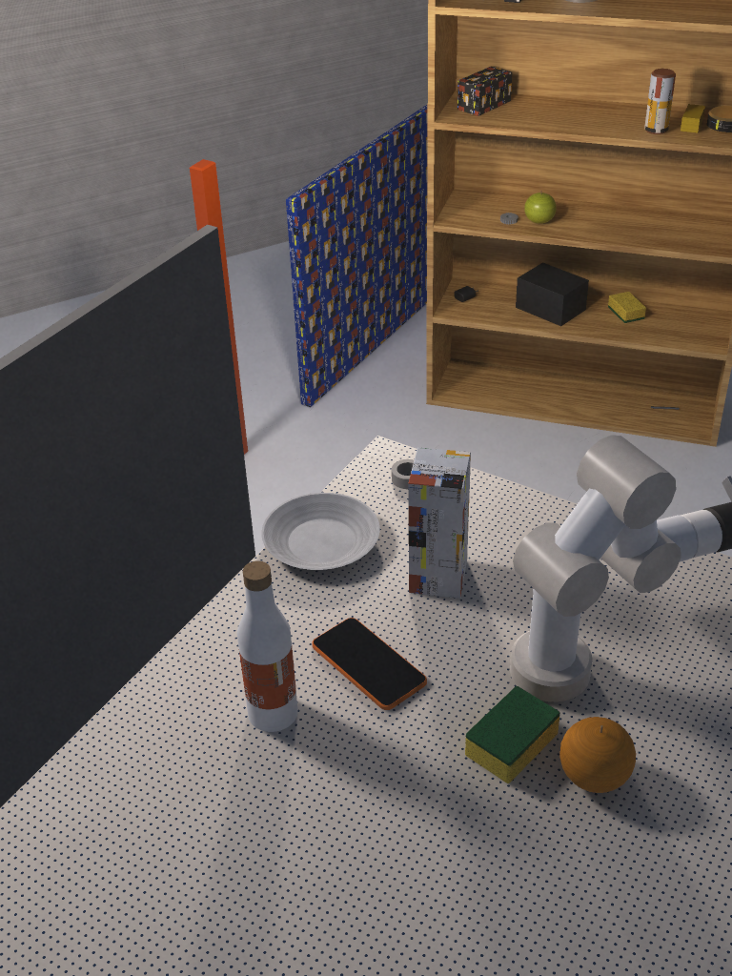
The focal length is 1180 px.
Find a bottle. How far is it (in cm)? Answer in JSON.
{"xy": [266, 654], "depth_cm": 131.4}
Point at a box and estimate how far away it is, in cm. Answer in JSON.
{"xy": [438, 521], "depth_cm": 148.6}
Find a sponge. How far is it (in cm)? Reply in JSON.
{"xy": [512, 734], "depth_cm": 133.6}
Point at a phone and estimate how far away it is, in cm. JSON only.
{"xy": [369, 663], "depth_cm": 146.6}
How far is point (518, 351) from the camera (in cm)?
335.3
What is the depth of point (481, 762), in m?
1.34
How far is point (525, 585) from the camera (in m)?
1.58
